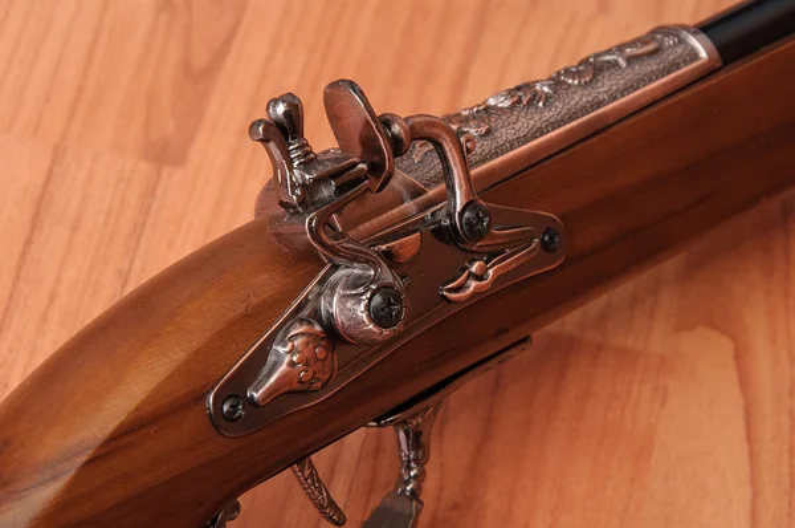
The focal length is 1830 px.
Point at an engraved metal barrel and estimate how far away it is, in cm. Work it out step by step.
Pixel: (569, 104)
Edges: (410, 175), (709, 43)
Apparent size = sqrt((709 - 410)^2 + (175 - 43)^2) = 327 px
Actual size: about 8.8 cm
Depth = focal length * actual size / apparent size = 1830 * 8.8 / 327 = 49.2 cm
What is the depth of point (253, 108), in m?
0.596
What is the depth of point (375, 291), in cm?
42.8
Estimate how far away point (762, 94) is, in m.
0.519
